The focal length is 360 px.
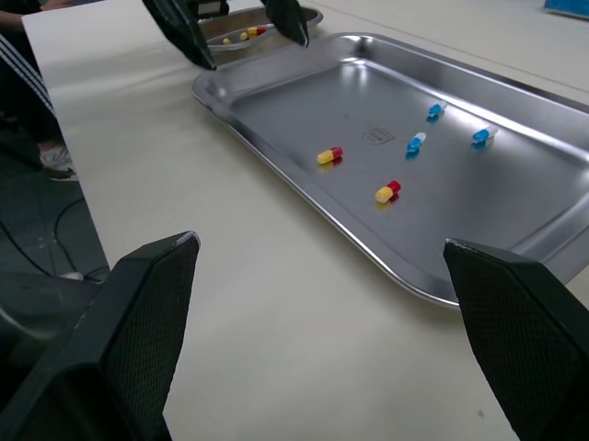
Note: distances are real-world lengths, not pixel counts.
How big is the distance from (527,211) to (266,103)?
232mm

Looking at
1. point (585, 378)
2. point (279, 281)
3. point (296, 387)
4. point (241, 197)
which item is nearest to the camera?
point (585, 378)

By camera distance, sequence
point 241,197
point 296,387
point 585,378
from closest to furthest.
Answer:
point 585,378, point 296,387, point 241,197

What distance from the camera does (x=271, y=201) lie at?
0.240 meters

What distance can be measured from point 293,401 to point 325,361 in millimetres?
22

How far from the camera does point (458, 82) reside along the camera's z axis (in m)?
0.316

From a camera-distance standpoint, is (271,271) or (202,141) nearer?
(271,271)

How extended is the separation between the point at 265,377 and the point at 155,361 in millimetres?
92

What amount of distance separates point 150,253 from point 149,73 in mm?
398

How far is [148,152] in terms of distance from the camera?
0.961ft

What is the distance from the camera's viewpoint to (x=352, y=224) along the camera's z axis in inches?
7.09

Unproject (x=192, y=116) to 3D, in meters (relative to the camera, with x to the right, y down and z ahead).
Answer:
(-0.093, -0.098, 0.330)

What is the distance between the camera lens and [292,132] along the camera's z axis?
0.957 feet

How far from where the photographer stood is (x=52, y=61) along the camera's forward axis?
455 millimetres

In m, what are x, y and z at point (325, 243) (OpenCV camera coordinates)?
(0.018, 0.012, 0.211)

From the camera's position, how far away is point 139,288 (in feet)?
0.215

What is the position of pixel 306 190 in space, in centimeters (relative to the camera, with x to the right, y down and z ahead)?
(0.7, -1.8, 20.3)

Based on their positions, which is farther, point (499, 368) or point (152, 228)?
point (152, 228)

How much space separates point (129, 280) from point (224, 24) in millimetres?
477

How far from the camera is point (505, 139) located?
10.57 inches

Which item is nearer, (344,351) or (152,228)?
(344,351)

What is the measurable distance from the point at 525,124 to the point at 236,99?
251 millimetres

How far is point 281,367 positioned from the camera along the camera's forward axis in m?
0.156
